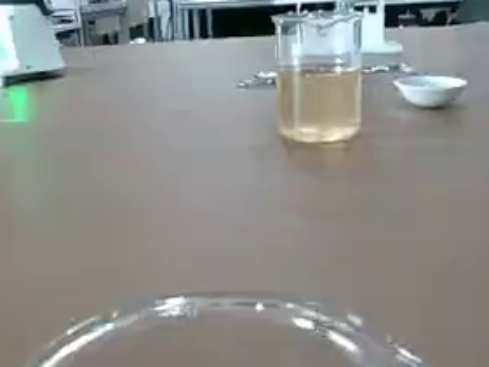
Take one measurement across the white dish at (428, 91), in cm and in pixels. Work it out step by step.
Real span ≈ 5.7 cm
Edges: (401, 91), (462, 91)
Apparent span = 462 - 401 = 61 px
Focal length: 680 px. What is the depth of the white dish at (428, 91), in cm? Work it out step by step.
Depth = focal length · real span / apparent span = 680 · 5.7 / 61 = 63.5 cm
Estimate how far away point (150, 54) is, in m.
1.377
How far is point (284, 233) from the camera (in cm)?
36.1
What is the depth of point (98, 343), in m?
0.157
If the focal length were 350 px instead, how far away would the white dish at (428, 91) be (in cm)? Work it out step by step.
Depth = focal length · real span / apparent span = 350 · 5.7 / 61 = 32.7 cm
